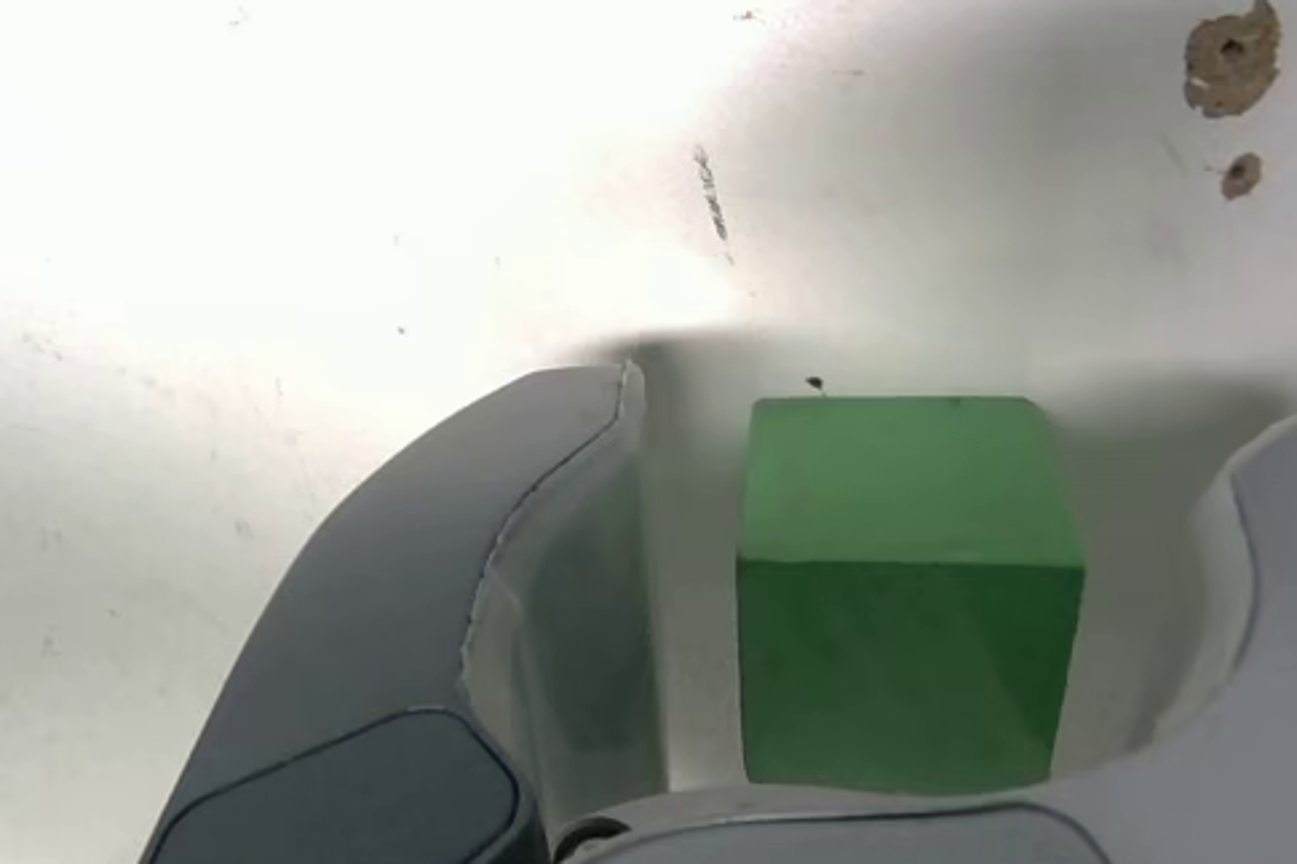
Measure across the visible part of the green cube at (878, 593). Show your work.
Physical span: about 3.9 cm
Opposite edges: (736, 590), (1080, 598)
Apparent span = sqrt((1080 - 736)^2 + (598 - 590)^2) = 344 px
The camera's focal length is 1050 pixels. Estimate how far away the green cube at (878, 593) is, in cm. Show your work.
Depth = focal length * physical span / apparent span = 1050 * 3.9 / 344 = 11.9 cm
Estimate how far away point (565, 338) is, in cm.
15.4
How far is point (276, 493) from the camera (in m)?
0.178
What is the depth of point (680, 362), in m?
0.153
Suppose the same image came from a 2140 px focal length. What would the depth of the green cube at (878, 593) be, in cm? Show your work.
Depth = focal length * physical span / apparent span = 2140 * 3.9 / 344 = 24.3 cm
